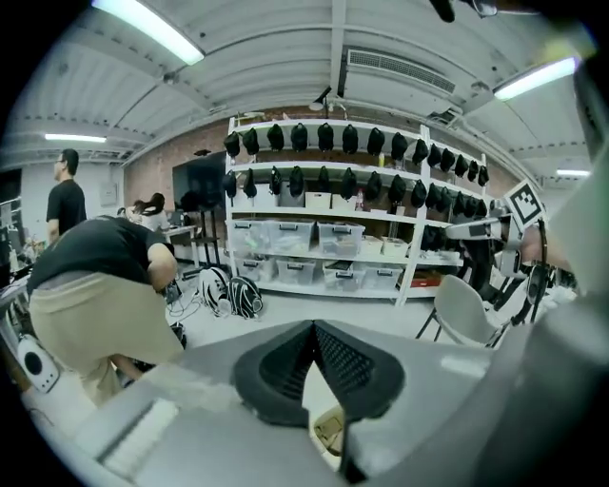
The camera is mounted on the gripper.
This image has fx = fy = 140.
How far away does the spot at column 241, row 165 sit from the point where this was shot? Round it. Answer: Roughly 1.2 m.
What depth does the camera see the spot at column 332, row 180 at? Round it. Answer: Roughly 1.7 m.
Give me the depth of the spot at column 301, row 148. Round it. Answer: Roughly 1.1 m.
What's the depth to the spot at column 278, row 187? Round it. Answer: Roughly 1.2 m.
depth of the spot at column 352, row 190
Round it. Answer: Roughly 1.2 m.
